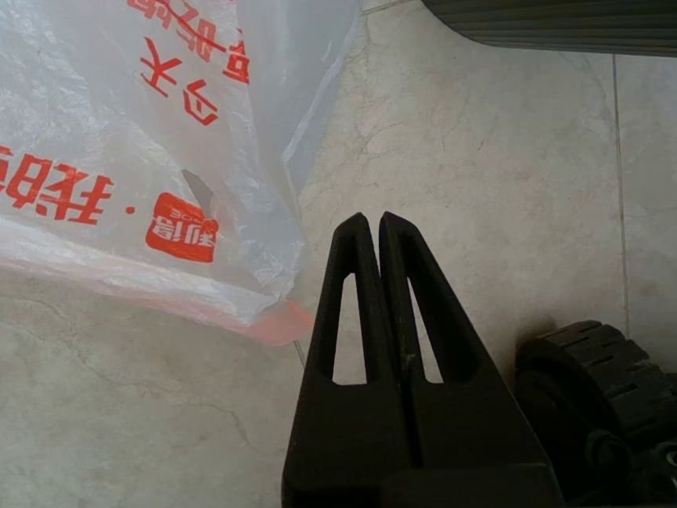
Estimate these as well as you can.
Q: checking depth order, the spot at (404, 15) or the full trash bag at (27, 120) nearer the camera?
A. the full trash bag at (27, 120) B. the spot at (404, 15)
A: A
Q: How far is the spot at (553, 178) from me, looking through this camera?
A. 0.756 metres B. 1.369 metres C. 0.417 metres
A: C
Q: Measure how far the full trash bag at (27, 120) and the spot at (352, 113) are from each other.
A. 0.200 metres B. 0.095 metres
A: A
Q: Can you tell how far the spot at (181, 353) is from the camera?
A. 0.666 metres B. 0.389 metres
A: B
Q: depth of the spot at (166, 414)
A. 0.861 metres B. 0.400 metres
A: B
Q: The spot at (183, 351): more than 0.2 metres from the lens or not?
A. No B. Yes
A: B
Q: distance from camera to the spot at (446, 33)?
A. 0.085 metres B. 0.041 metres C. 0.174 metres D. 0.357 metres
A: D
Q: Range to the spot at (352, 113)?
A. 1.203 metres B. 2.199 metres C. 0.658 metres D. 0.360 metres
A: D
